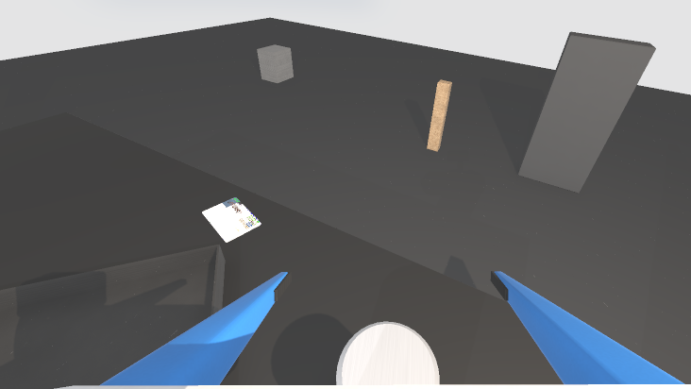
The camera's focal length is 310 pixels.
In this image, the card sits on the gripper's left.
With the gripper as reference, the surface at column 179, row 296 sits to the left.
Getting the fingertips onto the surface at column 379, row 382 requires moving 1 cm to the left, 10 cm down and 6 cm forward.
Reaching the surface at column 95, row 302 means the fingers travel 34 cm to the left, 12 cm down and 19 cm forward.
